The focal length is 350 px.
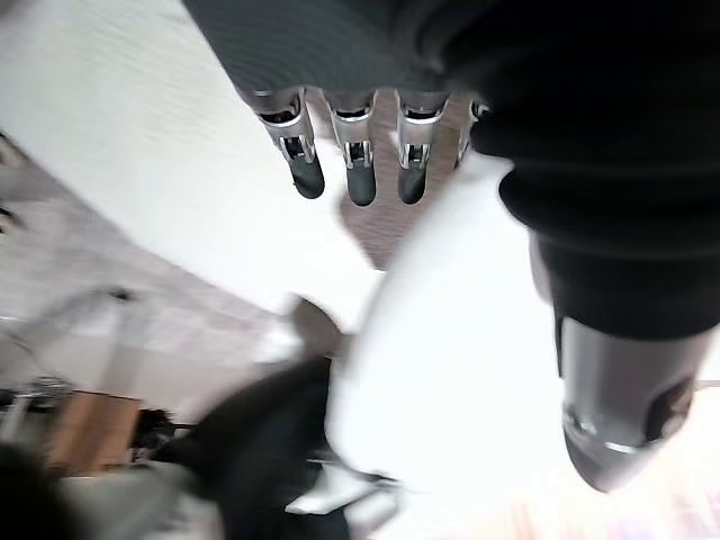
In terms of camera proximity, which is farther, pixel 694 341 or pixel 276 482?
pixel 276 482

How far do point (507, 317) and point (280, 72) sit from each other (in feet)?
0.281

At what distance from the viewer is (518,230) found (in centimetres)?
8.9

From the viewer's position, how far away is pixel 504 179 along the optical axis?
64 millimetres

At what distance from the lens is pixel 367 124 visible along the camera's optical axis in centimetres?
14.4

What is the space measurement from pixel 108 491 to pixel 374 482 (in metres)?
0.112

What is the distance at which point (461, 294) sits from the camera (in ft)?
0.338

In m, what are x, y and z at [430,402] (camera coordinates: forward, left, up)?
(0.133, -0.024, -0.042)

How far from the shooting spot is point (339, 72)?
0.069 m

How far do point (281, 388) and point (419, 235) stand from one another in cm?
11.2

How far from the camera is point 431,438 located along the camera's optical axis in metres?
0.147

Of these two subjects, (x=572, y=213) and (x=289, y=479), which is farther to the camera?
(x=289, y=479)

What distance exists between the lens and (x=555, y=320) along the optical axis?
0.245ft

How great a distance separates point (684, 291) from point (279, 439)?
0.522 ft

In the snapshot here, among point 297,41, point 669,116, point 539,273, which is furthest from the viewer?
point 539,273

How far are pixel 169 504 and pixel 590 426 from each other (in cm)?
15.4

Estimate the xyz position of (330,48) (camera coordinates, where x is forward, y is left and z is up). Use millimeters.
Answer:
(64, 7, 44)

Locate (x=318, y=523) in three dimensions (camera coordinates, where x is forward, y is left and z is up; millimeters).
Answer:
(169, 23, -111)

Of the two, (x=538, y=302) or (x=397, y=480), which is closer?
(x=538, y=302)

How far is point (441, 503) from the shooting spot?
175mm

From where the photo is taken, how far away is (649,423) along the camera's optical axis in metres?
0.074

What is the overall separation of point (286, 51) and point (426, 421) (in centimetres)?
12.8

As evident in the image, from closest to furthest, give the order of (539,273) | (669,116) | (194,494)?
1. (669,116)
2. (539,273)
3. (194,494)
